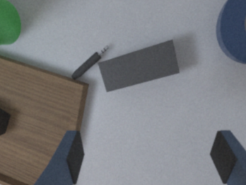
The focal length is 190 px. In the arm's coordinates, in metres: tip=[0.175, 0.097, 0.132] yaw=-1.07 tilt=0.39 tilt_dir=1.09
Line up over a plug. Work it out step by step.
Plug: pixel (88, 64)
Spot straight below the gripper: (160, 108)
Error right in the image ≈ -0.078 m
Error up in the image ≈ 0.046 m
Image right, in the arm's axes = (cos(yaw), sin(yaw)) = (cos(-1.07), sin(-1.07)) = (0.480, -0.877)
Image up, in the arm's axes = (-sin(yaw), cos(yaw)) = (0.877, 0.480)
Move = error right · image right + error up · image up = -0.078 · (0.480, -0.877) + 0.046 · (0.877, 0.480) = (0.003, 0.090) m
New position = tip + move = (0.175, 0.097) + (0.003, 0.090) = (0.178, 0.187) m
Length of the move = √(0.003² + 0.090²) = 0.090 m
Already lined up (within 0.02 m)? 0.090 ≥ 0.02, so no
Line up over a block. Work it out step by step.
Block: pixel (139, 67)
Spot straight below the gripper: (160, 108)
Error right in the image ≈ -0.020 m
Error up in the image ≈ 0.044 m
Image right, in the arm's axes = (cos(yaw), sin(yaw)) = (cos(-1.07), sin(-1.07)) = (0.480, -0.877)
Image up, in the arm's axes = (-sin(yaw), cos(yaw)) = (0.877, 0.480)
Move = error right · image right + error up · image up = -0.020 · (0.480, -0.877) + 0.044 · (0.877, 0.480) = (0.029, 0.039) m
New position = tip + move = (0.175, 0.097) + (0.029, 0.039) = (0.204, 0.136) m
Length of the move = √(0.029² + 0.039²) = 0.049 m
Already lined up (within 0.02 m)? 0.049 ≥ 0.02, so no
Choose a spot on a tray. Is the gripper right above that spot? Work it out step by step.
Tray: pixel (27, 110)
Spot straight below the gripper: (160, 108)
Error right in the image ≈ -0.170 m
Error up in the image ≈ -0.011 m
Image right, in the arm's axes = (cos(yaw), sin(yaw)) = (cos(-1.07), sin(-1.07)) = (0.480, -0.877)
Image up, in the arm's axes = (-sin(yaw), cos(yaw)) = (0.877, 0.480)
Move = error right · image right + error up · image up = -0.170 · (0.480, -0.877) + (-0.011) · (0.877, 0.480) = (-0.091, 0.144) m
New position = tip + move = (0.175, 0.097) + (-0.091, 0.144) = (0.084, 0.241) m
Length of the move = √((-0.091)² + 0.144²) = 0.170 m
Lined up (within 0.02 m)? 0.170 ≥ 0.02, so no
